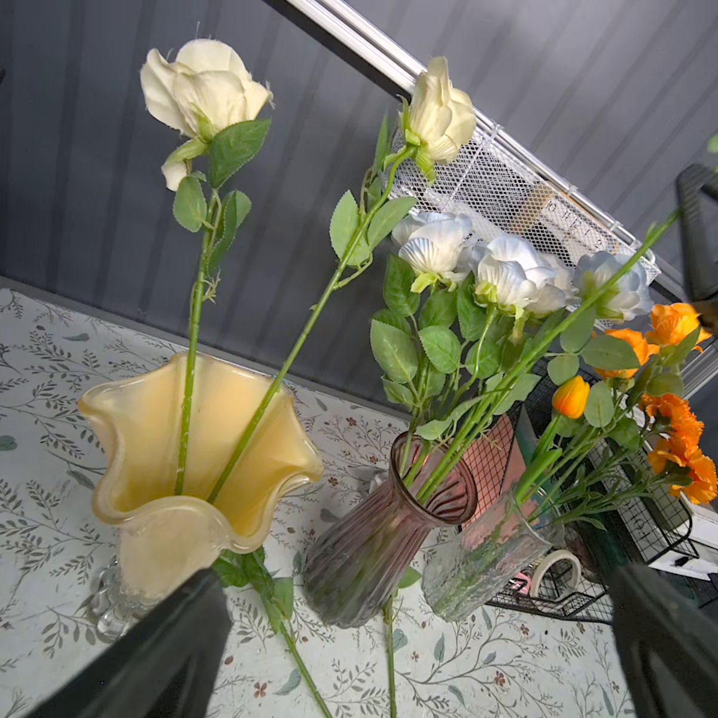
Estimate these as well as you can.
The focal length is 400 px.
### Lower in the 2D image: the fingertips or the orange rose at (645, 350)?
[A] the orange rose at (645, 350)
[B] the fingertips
B

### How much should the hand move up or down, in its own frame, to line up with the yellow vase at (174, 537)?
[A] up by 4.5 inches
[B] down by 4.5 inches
B

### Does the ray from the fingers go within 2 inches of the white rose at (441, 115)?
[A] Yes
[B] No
B

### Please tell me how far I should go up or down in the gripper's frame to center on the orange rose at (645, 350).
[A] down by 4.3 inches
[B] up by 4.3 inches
A

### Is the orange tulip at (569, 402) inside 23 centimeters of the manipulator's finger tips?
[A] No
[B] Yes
A

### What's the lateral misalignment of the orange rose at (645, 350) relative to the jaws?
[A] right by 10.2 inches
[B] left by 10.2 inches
A

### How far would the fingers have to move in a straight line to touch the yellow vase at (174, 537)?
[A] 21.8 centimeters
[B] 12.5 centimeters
A

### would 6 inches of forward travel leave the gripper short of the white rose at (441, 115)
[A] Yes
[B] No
A

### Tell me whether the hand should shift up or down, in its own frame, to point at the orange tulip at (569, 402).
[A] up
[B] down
B

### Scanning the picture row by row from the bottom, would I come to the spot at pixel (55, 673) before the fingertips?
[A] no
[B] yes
B

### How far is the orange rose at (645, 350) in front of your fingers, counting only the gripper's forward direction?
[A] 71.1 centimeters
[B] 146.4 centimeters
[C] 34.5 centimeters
C

